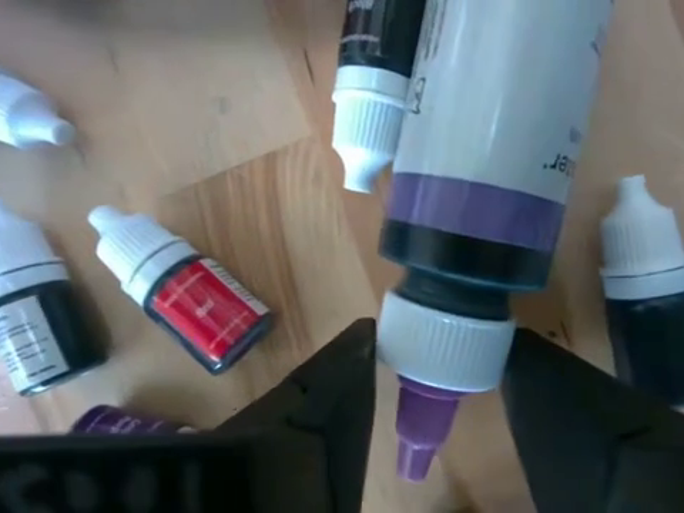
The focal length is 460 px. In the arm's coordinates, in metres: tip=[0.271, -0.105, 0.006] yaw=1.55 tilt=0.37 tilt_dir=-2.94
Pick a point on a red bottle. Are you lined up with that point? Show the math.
Red bottle: pixel (204, 308)
Going straight down, the gripper lands at: (443, 341)
Error right in the picture ~ -0.054 m
Error up in the picture ~ 0.009 m
Picture right, in the arm's axes = (cos(yaw), sin(yaw)) = (cos(1.55), sin(1.55)) = (0.021, 1.000)
Picture up, in the arm's axes = (-sin(yaw), cos(yaw)) = (-1.000, 0.021)
Move = error right * picture right + error up * picture up = -0.054 * (0.021, 1.000) + 0.009 * (-1.000, 0.021) = (-0.010, -0.054) m
Goal = tip + move = (0.271, -0.105) + (-0.010, -0.054) = (0.261, -0.159) m
Length of the move = sqrt((-0.010)**2 + (-0.054)**2) = 0.055 m
Lined up (within 0.02 m)? 0.055 >= 0.02, so no
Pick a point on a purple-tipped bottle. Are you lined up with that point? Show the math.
Purple-tipped bottle: pixel (489, 128)
Going straight down, the gripper lands at: (443, 341)
Error right in the picture ~ 0.008 m
Error up in the picture ~ 0.042 m
Picture right, in the arm's axes = (cos(yaw), sin(yaw)) = (cos(1.55), sin(1.55)) = (0.021, 1.000)
Picture up, in the arm's axes = (-sin(yaw), cos(yaw)) = (-1.000, 0.021)
Move = error right * picture right + error up * picture up = 0.008 * (0.021, 1.000) + 0.042 * (-1.000, 0.021) = (-0.042, 0.009) m
Goal = tip + move = (0.271, -0.105) + (-0.042, 0.009) = (0.229, -0.096) m
Length of the move = sqrt((-0.042)**2 + 0.009**2) = 0.043 m
Lined up (within 0.02 m)? 0.043 >= 0.02, so no
